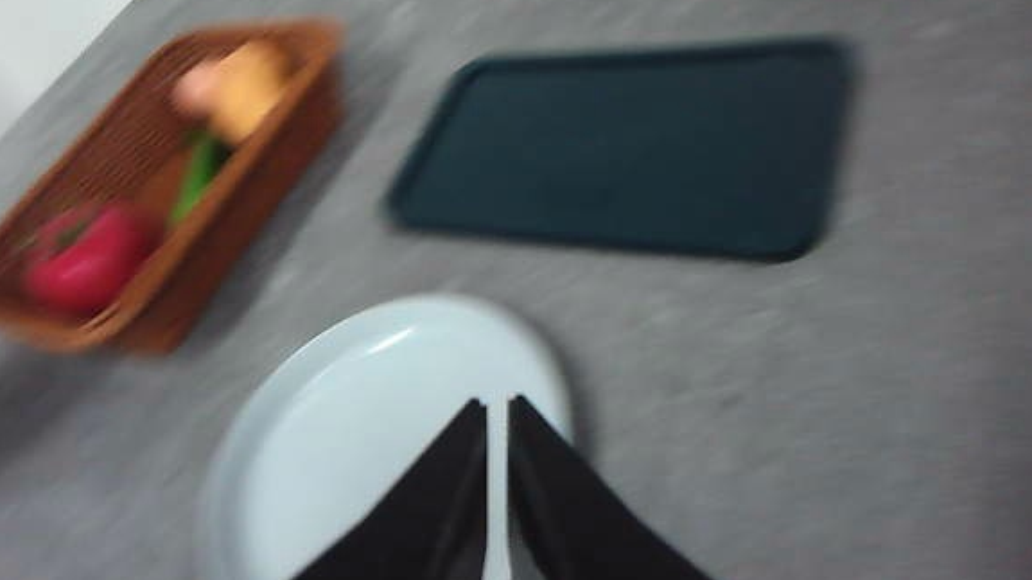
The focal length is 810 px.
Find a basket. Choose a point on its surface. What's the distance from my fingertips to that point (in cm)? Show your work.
Where the fingertips would meet: pixel (499, 423), depth: about 12.3 cm
Basket: pixel (130, 155), depth: about 62.2 cm
Ahead = object depth - fingertip depth = 62.2 - 12.3 = 49.9 cm
Right of the fingertips: about -27.9 cm
Down from the fingertips: about -8.6 cm
Straight-line distance = sqrt(ahead^2 + right^2 + down^2) = sqrt(49.9^2 + (-27.9)^2 + (-8.6)^2) = 57.8 cm
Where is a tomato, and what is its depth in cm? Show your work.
Pixel: (87, 254)
Edges: (43, 305), (126, 203)
Apparent size = sqrt((126 - 43)^2 + (305 - 203)^2) = 132 px
True size: about 8.2 cm
Distance = focal length * true size / apparent size = 810 * 8.2 / 132 = 50.3 cm
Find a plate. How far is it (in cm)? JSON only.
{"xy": [325, 437], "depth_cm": 41.6}
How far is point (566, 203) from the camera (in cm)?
46.0
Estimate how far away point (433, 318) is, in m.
0.431
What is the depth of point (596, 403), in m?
0.375
